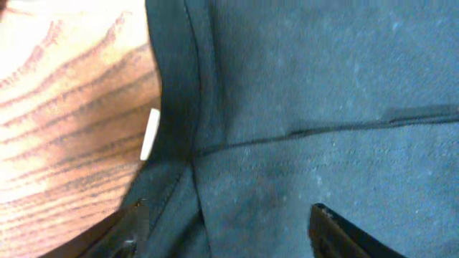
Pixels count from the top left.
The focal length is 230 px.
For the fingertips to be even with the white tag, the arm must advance 3.5 centimetres.
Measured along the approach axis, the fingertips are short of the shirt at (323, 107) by 4.8 centimetres.
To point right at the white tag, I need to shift 4.0 centimetres left and 1.8 centimetres up.
